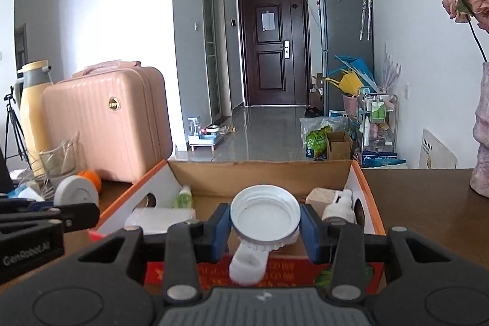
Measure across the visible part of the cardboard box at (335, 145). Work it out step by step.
Real span ≈ 20.6 cm
Opposite edges: (326, 146), (352, 145)
Span in the image = √((352 - 326)² + (146 - 145)²) = 26 px
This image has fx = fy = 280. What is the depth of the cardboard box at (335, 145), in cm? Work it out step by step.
Depth = focal length · real span / span in the image = 280 · 20.6 / 26 = 221.8 cm
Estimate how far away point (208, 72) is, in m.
3.603
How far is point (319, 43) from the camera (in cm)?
435.9
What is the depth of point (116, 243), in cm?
7.9
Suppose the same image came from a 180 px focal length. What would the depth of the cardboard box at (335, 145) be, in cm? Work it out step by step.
Depth = focal length · real span / span in the image = 180 · 20.6 / 26 = 142.6 cm
